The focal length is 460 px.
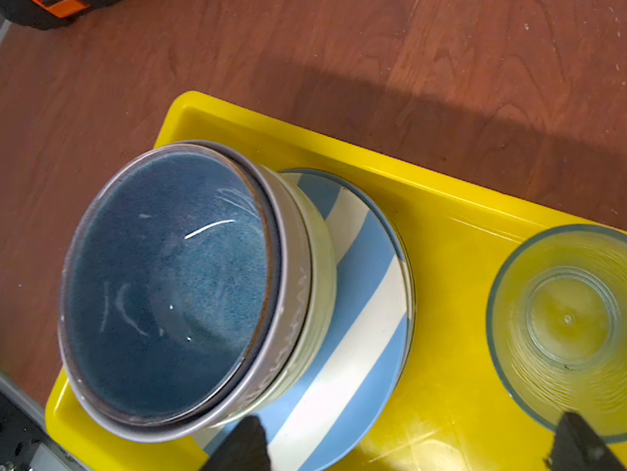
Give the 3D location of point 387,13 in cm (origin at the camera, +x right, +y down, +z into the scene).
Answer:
(6.8, -19.4, 40.6)

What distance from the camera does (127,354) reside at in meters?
0.311

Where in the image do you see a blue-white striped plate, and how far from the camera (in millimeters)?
(365, 289), 335 millimeters

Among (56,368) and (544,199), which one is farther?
(56,368)

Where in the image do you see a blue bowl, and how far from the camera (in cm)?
[166,282], 34.2 cm

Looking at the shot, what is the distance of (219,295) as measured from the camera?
0.327 metres

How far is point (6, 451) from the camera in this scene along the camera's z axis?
0.524m

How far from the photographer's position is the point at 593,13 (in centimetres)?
31.9

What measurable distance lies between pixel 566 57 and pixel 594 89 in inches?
1.35

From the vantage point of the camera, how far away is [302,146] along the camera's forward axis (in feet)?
1.032

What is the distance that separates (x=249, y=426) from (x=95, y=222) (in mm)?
250

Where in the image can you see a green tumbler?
(588, 332)

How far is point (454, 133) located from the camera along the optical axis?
364 mm

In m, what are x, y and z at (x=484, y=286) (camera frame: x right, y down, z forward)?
(0.128, 0.036, 0.334)

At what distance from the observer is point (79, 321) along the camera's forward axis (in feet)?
1.007

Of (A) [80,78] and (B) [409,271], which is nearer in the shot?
(B) [409,271]

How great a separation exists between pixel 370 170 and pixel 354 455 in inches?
8.11

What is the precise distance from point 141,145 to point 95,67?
12.4 cm

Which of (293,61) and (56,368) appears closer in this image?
(293,61)

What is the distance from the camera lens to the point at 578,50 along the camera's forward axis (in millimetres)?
323
